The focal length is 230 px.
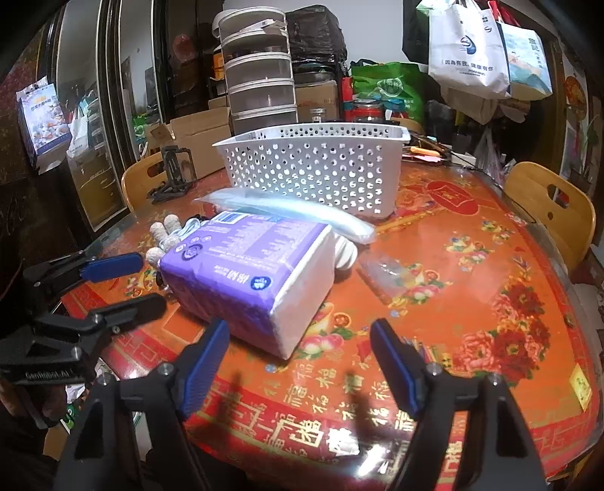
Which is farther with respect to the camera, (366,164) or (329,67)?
(329,67)

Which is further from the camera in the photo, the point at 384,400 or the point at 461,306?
the point at 461,306

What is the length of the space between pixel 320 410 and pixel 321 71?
1.218 metres

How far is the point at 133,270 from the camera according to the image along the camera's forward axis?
16.6 centimetres

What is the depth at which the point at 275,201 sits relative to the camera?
0.952ft

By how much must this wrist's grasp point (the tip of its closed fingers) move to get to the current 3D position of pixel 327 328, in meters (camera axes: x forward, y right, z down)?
(0.065, 0.023, 0.023)

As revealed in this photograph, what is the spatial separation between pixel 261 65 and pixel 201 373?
2.683 ft

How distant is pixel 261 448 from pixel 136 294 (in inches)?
9.64

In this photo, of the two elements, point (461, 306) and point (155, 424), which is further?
point (461, 306)

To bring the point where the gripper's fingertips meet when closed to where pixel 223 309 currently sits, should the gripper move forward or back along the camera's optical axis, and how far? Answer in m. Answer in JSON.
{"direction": "forward", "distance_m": 0.027}

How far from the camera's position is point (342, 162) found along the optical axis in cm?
27.3

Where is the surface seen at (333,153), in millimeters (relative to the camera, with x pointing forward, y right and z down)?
(269, 42, -134)

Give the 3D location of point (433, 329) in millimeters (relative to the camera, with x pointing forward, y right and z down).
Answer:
(176, 119, 62)

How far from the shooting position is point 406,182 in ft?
1.466

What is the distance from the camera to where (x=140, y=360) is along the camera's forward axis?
0.174 m

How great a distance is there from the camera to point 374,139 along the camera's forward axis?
0.236 meters

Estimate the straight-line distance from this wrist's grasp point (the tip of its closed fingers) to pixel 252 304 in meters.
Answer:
0.031

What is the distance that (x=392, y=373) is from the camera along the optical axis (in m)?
0.079

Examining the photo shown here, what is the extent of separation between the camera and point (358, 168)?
0.275 meters

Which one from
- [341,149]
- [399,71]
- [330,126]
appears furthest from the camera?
[399,71]

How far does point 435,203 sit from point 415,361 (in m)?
0.379

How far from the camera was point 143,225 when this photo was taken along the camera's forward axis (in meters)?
0.421

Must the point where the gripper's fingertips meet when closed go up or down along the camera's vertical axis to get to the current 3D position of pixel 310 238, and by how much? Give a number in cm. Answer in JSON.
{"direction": "up", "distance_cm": 5.2}

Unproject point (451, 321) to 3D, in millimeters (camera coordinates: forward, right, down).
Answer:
(177, 142, 58)

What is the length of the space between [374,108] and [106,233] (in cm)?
84.2

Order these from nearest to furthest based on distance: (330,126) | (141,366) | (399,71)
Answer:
(141,366) → (330,126) → (399,71)

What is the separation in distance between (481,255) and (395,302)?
6.39 inches
